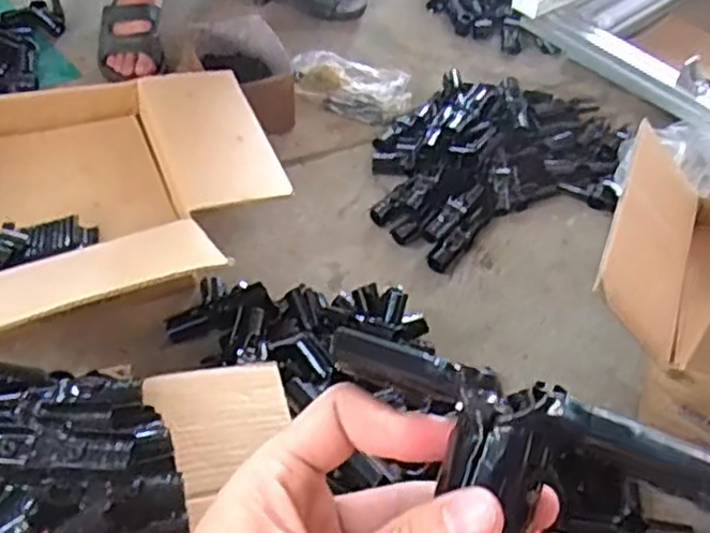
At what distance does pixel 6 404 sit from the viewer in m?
0.63

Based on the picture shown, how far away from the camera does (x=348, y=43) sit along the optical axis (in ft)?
4.79

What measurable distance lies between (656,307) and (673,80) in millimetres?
524

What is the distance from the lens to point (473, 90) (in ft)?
4.07

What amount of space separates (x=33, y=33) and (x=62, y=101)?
0.39 m

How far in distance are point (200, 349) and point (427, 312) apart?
29.7 centimetres

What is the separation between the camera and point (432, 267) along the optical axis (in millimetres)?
1033

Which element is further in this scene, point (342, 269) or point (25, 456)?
point (342, 269)

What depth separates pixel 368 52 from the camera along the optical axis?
4.699 feet

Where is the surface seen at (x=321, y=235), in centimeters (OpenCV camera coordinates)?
(-4.8, -4.5, 107.2)

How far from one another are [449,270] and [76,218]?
489mm

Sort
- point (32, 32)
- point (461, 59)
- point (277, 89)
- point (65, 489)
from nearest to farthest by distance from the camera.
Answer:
point (65, 489) < point (277, 89) < point (32, 32) < point (461, 59)

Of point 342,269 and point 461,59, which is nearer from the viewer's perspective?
point 342,269

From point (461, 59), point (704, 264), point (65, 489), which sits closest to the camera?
point (65, 489)

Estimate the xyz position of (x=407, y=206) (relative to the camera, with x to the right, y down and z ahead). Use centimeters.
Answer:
(7.6, -8.7, 107.9)

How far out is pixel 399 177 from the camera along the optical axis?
1165 mm

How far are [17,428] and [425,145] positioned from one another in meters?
0.74

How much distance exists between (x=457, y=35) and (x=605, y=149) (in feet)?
1.41

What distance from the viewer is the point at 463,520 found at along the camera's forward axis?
0.678 ft

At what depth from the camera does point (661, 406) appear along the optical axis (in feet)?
2.87

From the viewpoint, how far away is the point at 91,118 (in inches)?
39.64

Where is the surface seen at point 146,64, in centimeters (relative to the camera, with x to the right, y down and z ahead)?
(-36.3, -35.0, 129.5)

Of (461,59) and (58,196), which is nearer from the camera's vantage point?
(58,196)
